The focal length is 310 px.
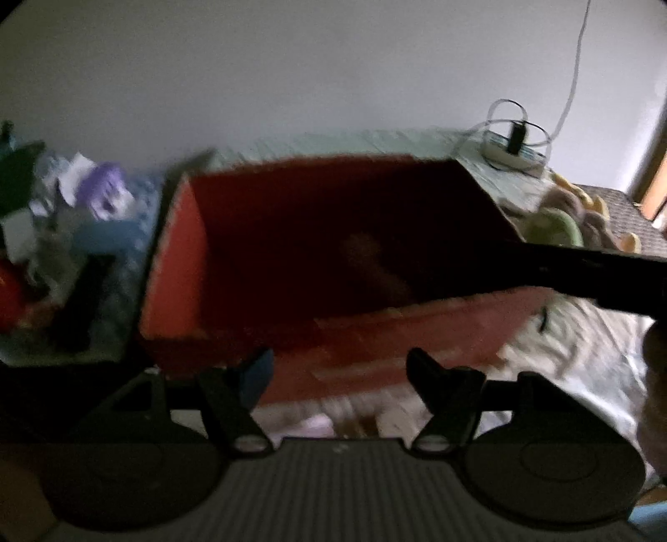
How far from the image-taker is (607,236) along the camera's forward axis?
279mm

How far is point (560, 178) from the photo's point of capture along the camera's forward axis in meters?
0.35

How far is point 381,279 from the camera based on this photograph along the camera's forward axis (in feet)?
1.05

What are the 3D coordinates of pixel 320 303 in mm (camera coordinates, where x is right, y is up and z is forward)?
(-24, -28, 326)

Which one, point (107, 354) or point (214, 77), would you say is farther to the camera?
point (214, 77)

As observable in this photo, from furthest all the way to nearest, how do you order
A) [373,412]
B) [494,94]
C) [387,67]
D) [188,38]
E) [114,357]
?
[494,94] > [387,67] > [188,38] > [114,357] > [373,412]

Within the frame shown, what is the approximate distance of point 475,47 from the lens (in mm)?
508

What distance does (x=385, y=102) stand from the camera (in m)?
0.60

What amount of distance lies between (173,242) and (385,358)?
19.2 centimetres

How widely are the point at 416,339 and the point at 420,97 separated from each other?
61.4 centimetres

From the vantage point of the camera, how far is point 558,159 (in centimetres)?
77.6

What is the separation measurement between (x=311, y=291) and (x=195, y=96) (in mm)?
503

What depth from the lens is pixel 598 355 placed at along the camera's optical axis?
0.954 ft

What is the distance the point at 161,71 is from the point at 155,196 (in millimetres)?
270

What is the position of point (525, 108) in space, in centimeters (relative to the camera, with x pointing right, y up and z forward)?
(49.5, 45.7, 63.6)

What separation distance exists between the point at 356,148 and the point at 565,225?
452 mm

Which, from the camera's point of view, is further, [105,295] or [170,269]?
[105,295]

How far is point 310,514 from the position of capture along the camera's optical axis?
39mm

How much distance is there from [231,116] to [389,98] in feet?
1.13

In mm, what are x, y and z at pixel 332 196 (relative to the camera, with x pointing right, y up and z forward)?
(-11, 87, 329)

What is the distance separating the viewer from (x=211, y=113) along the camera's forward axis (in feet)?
1.78

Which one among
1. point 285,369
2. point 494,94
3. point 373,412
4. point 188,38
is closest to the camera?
point 285,369

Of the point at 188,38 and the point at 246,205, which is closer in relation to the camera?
the point at 246,205
